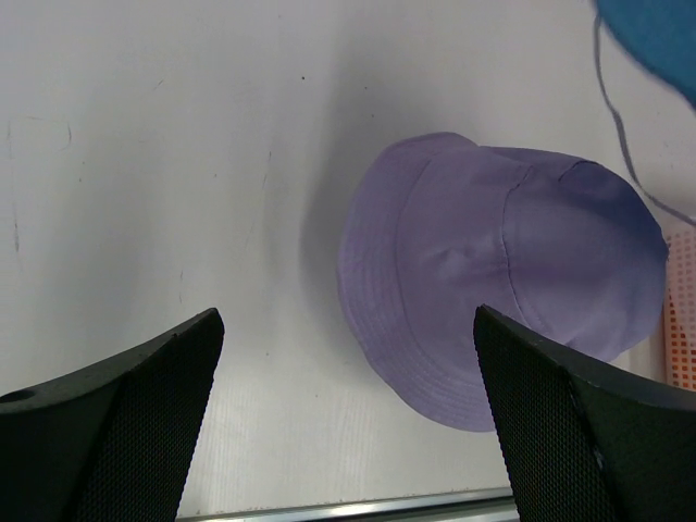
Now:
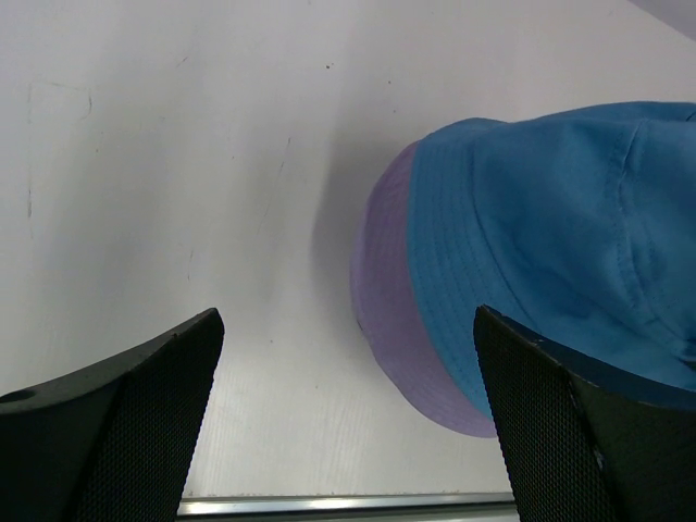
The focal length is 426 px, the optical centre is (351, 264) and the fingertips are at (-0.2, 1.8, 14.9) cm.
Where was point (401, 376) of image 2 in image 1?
[397, 379]
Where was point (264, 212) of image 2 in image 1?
[251, 226]
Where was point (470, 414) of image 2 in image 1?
[469, 411]
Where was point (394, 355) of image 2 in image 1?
[387, 357]
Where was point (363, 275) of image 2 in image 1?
[350, 282]
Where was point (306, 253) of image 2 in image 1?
[295, 264]
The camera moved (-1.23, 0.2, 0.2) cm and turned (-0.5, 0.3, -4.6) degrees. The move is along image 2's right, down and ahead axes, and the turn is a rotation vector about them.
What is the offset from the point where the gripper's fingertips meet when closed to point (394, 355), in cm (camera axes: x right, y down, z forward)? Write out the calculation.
Same point in image 1: (387, 357)
Lens distortion: small
With the camera's turn undone = (387, 357) rotated by (0.5, -0.3, 4.6) degrees = (377, 356)
Parallax in x = 377 - 394 = -17 px
Pixels from centre = 377 - 351 = 26 px
Depth = (focal length * move right - pixels from centre * move ahead) / parallax = (426 * (-1.23) - 26 * 0.2) / (-17) = (-523.98 - 5.2) / (-17) = -529.18 / (-17) = 31.1 cm
Right of the camera = (x - centre x) * depth / focal length = (394 - 351) * 31.1 / 426 = 3.1 cm
Down from the camera = (y - centre y) * depth / focal length = (355 - 264) * 31.1 / 426 = 6.6 cm
From the fingertips = (right, down, depth) - fingertips = (3.1, 6.6, 31.1) - (-0.2, 1.8, 14.9) = (3.3, 4.8, 16.2) cm
Would closing now pinch that exact spot? no
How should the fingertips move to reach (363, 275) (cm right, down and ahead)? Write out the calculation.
Same point in image 1: (350, 282)
Lens distortion: small
With the camera's turn undone = (350, 282) rotated by (0.5, -0.3, 4.6) degrees = (346, 278)
Parallax in x = 346 - 363 = -17 px
Pixels from centre = 346 - 351 = -5 px
Depth = (focal length * move right - pixels from centre * move ahead) / parallax = (426 * (-1.23) - (-5) * 0.2) / (-17) = (-523.98 - (-1)) / (-17) = -522.98 / (-17) = 30.8 cm
Right of the camera = (x - centre x) * depth / focal length = (363 - 351) * 30.8 / 426 = 0.9 cm
Down from the camera = (y - centre y) * depth / focal length = (275 - 264) * 30.8 / 426 = 0.8 cm
From the fingertips = (right, down, depth) - fingertips = (0.9, 0.8, 30.8) - (-0.2, 1.8, 14.9) = (1.1, -1.0, 15.9) cm
Would closing now pinch that exact spot? no
